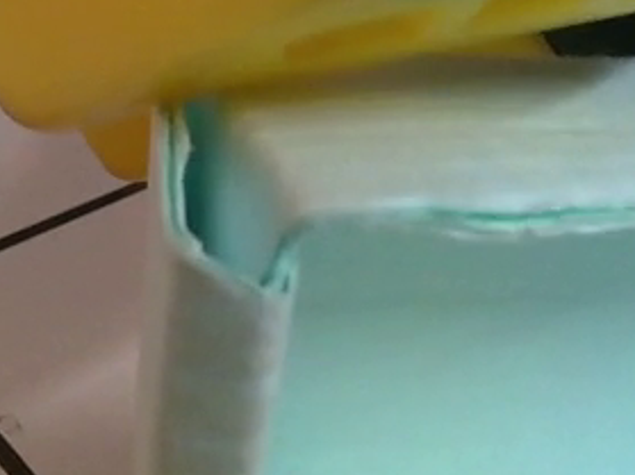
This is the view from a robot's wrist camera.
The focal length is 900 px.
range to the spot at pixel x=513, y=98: 6.5 centimeters.
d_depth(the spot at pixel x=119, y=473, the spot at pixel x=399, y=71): 9.2 centimeters.
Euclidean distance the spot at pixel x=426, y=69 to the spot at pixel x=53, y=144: 18.2 centimeters.
